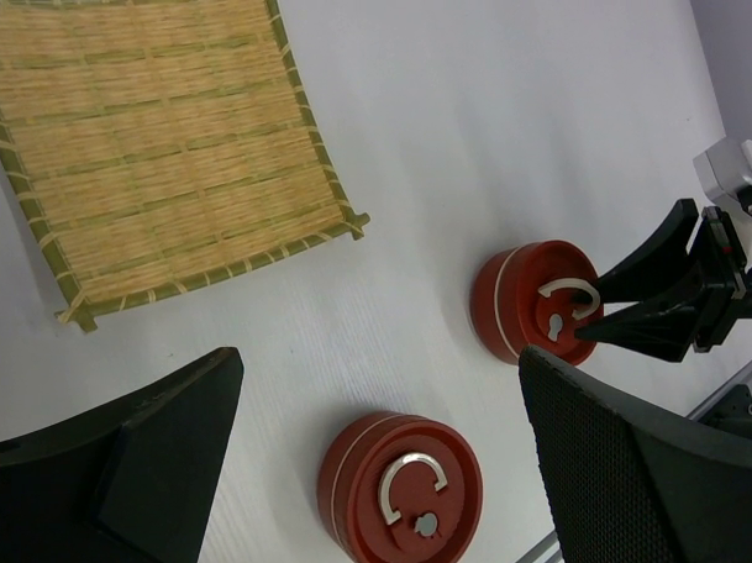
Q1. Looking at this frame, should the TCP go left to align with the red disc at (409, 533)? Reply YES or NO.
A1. NO

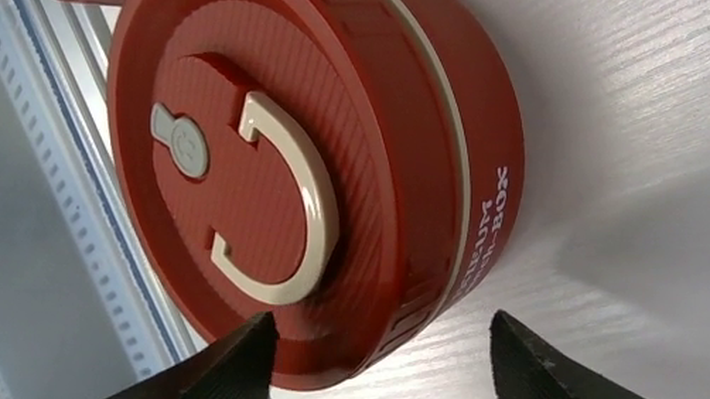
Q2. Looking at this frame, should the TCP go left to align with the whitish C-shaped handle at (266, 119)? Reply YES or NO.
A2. YES

